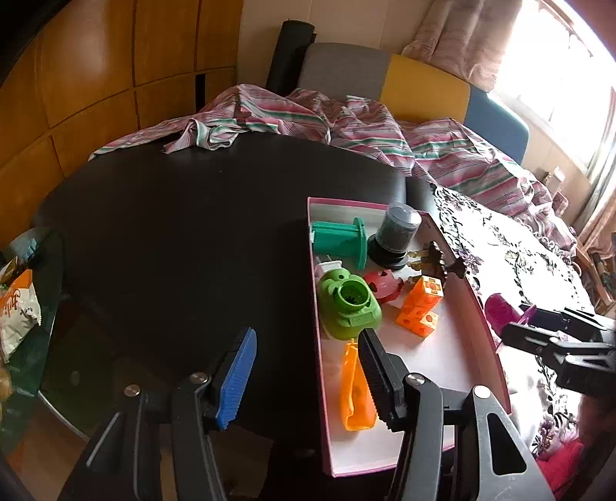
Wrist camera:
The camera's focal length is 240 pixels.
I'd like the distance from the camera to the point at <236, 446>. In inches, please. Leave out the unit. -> 5.5
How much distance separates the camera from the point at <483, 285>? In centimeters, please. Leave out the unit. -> 28.4
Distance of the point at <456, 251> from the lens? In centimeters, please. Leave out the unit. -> 32.3
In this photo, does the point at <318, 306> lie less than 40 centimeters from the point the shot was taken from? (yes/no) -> yes
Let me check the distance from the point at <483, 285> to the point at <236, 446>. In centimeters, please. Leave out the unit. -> 37.0
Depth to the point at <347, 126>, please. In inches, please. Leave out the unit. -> 25.1
